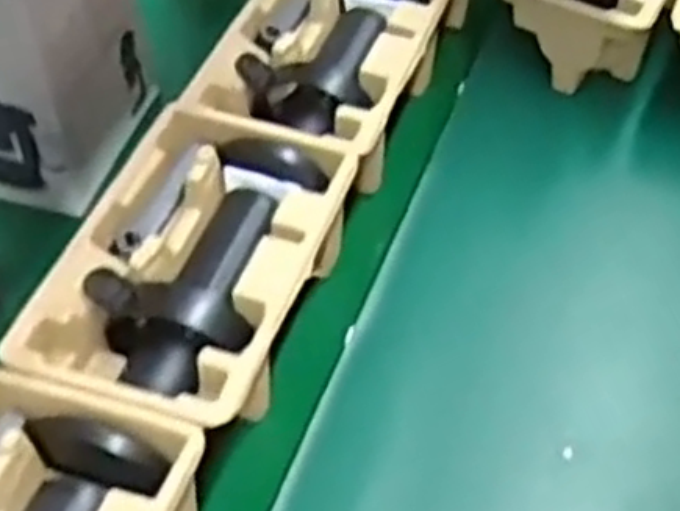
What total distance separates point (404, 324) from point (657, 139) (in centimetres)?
28.8

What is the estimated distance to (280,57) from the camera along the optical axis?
32.16 inches

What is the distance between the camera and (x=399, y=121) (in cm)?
91.4

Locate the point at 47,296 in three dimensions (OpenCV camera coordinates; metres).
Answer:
(-0.176, 0.024, 0.669)

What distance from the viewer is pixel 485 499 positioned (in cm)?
69.6

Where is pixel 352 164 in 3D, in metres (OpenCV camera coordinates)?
(0.009, -0.064, 0.726)

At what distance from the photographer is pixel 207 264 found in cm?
71.6

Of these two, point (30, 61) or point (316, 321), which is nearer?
point (30, 61)

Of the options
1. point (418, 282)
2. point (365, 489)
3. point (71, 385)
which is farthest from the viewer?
point (418, 282)

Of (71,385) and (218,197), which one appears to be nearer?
(71,385)

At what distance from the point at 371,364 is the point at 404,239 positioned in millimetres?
109

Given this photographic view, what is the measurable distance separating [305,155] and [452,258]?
0.143 m

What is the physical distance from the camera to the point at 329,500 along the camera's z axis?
0.700 m

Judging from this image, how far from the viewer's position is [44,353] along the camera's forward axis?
65.8 cm

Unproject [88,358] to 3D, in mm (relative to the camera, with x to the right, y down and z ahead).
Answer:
(-155, 63, 682)

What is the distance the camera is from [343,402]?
74.0 centimetres

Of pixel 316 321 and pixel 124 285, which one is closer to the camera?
pixel 124 285

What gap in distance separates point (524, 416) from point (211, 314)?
0.228 meters

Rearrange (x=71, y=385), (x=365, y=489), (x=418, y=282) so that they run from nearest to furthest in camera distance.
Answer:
(x=71, y=385), (x=365, y=489), (x=418, y=282)

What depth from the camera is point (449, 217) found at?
2.665 feet

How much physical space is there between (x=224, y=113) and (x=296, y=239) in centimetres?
13.2

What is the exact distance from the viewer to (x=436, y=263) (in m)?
0.795

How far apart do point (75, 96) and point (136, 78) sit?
0.086m
